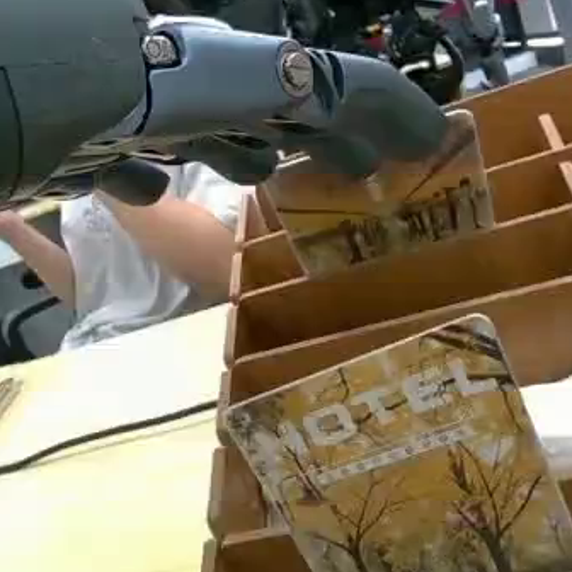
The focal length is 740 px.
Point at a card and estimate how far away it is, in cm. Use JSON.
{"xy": [388, 446], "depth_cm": 13.2}
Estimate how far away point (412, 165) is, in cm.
17.1
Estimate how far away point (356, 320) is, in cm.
19.4
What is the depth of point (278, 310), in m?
0.198
